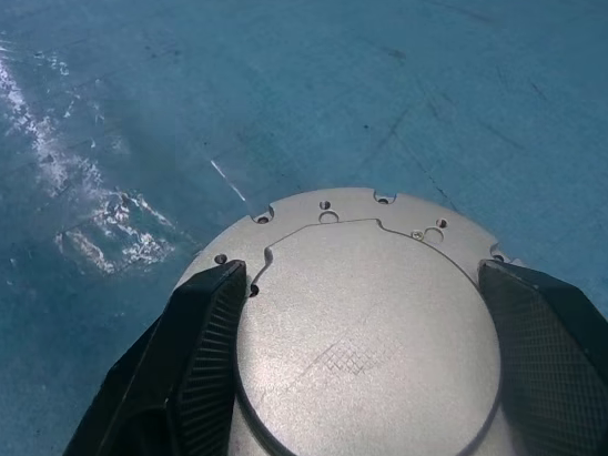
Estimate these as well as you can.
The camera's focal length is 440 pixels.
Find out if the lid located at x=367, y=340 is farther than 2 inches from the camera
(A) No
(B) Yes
B
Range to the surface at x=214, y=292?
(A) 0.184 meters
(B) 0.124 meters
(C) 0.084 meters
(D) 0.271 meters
C
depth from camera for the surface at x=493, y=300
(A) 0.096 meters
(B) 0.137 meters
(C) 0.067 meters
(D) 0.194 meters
A
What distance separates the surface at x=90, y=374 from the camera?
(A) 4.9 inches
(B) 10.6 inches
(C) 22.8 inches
A
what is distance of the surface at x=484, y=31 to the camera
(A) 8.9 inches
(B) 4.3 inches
A
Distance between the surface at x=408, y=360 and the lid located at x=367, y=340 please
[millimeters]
9 millimeters
